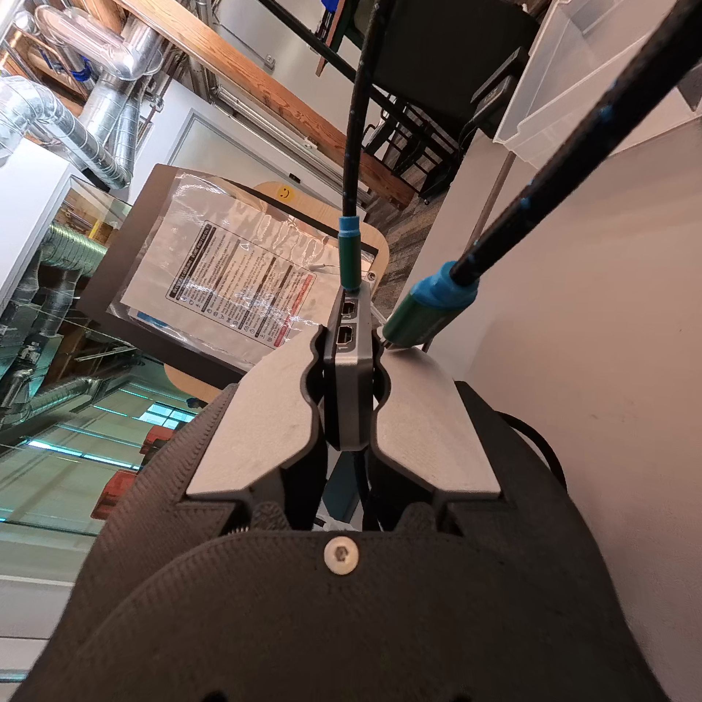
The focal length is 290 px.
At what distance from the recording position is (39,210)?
79.83 inches

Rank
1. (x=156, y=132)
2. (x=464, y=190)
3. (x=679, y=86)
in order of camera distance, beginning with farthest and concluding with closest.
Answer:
(x=156, y=132)
(x=464, y=190)
(x=679, y=86)

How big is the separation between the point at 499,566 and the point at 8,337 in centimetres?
413.9

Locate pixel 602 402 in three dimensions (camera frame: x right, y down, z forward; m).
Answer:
(0.204, 0.042, 0.239)

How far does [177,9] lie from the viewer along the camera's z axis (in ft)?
7.115

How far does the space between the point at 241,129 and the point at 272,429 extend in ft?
15.098

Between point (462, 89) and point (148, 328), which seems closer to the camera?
point (148, 328)

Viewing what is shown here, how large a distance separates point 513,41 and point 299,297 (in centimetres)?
104.3

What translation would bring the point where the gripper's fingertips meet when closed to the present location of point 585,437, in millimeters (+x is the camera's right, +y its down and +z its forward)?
(191, 79, 95)

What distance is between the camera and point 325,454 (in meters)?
0.086

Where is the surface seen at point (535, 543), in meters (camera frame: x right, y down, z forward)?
(0.035, 0.036, 0.055)

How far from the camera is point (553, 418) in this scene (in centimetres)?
26.6

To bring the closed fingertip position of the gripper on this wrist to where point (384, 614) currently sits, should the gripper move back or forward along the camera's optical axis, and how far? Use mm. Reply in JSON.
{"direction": "back", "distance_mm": 100}

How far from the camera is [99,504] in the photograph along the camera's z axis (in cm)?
308.1

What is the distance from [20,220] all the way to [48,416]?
13.846ft

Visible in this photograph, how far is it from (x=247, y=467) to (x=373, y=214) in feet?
14.978

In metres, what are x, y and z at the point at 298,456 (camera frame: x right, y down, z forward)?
(-0.013, 0.025, 0.070)

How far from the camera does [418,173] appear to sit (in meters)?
3.104

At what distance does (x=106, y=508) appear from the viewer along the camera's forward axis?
3.097 metres

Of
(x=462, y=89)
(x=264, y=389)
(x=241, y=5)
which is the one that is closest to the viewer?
(x=264, y=389)

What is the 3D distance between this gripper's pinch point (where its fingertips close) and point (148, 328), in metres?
0.396

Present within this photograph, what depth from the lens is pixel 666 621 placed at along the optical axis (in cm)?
16.8

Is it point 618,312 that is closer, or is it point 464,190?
point 618,312

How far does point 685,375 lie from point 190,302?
51.8 cm

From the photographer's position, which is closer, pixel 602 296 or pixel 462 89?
pixel 602 296

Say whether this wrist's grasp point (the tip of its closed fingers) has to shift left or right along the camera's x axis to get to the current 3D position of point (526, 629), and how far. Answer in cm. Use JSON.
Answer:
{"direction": "right", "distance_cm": 2.6}

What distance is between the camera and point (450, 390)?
9.1 centimetres
